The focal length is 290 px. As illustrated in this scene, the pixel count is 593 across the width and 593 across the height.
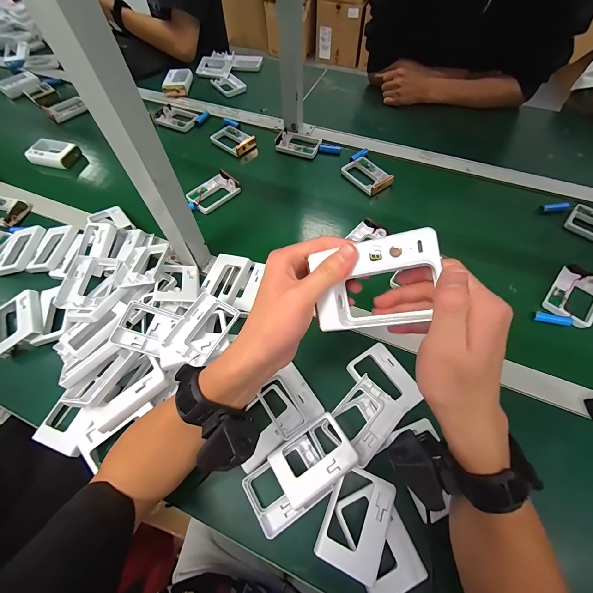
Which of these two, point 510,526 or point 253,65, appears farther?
point 253,65

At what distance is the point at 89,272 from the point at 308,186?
1.508 feet

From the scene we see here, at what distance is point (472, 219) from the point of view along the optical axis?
0.59 meters

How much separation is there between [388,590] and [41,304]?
0.60 meters

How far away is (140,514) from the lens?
0.29 metres

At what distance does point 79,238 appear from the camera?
529 millimetres

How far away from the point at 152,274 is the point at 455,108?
2.751 ft

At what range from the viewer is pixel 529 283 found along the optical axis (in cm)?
49.2

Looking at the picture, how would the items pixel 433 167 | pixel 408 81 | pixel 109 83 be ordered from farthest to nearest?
1. pixel 408 81
2. pixel 433 167
3. pixel 109 83

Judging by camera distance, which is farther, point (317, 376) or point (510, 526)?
point (317, 376)

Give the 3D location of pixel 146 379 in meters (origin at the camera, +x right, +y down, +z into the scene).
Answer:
(-0.197, 0.109, 0.378)

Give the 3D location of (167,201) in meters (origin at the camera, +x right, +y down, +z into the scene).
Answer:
(-0.172, -0.127, 0.384)

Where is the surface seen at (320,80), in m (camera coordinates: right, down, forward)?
(0.073, -0.653, 0.869)

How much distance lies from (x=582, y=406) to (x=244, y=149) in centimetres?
76.7

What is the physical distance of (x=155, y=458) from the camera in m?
0.27

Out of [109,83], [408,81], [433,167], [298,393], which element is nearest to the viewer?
[109,83]

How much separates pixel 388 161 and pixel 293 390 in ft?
1.82

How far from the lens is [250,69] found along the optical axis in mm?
883

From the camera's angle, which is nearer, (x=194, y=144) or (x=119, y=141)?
(x=119, y=141)

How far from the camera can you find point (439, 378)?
194 millimetres

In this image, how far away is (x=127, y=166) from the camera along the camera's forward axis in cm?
33.9

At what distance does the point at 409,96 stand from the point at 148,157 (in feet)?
2.34

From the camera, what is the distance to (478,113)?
746 mm
